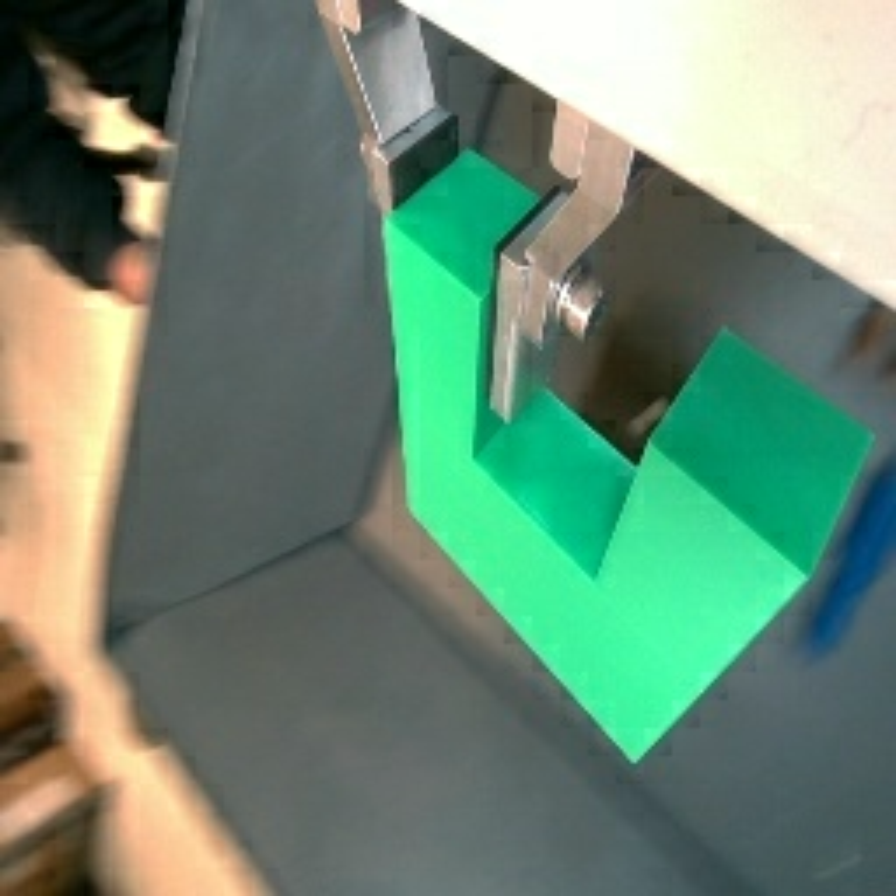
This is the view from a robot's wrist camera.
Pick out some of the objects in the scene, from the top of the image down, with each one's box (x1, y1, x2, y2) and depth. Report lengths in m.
1. gray open box: [105, 0, 896, 896], 0.455 m
2. blue object: [808, 458, 896, 654], 0.318 m

